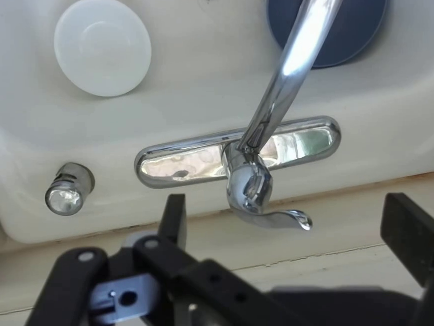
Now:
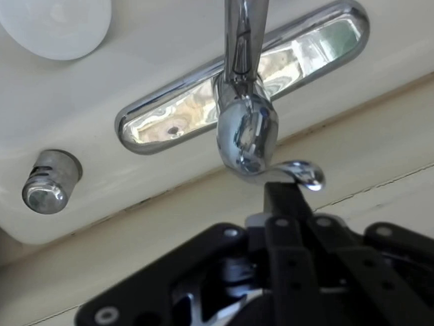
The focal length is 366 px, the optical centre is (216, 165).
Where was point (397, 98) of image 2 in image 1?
[348, 194]
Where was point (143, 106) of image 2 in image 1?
[163, 150]
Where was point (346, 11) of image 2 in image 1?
[327, 125]
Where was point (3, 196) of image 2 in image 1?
[17, 192]
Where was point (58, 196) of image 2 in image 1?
[76, 201]
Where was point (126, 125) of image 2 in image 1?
[145, 161]
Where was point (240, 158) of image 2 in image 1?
[245, 203]
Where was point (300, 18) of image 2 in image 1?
[293, 121]
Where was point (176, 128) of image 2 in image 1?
[184, 173]
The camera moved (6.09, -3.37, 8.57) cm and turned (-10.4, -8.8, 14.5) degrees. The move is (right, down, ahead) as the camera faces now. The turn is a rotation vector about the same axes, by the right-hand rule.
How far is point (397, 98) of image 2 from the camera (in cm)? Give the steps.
In image 1: (348, 194)
Lens distortion: small
With the camera's turn undone = (348, 194) rotated by (10.4, 8.8, -14.5) degrees = (412, 83)
Shift in x = 412 - 397 = 15 px
Pixels from centre = 412 - 216 = 196 px
Depth = (focal length * move right - pixels from centre * move ahead) / shift = (366 * 6.09 - 196 * 8.57) / 15 = (2228.94 - 1679.72) / 15 = 549.22 / 15 = 36.6 cm
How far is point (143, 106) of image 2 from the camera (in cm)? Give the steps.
In image 1: (163, 150)
Lens distortion: small
With the camera's turn undone = (163, 150) rotated by (10.4, 8.8, -14.5) degrees = (208, 90)
Shift in x = 208 - 143 = 65 px
Pixels from centre = 208 - 216 = -8 px
Depth = (focal length * move right - pixels from centre * move ahead) / shift = (366 * 6.09 - (-8) * 8.57) / 65 = (2228.94 - (-68.56)) / 65 = 2297.5 / 65 = 35.3 cm
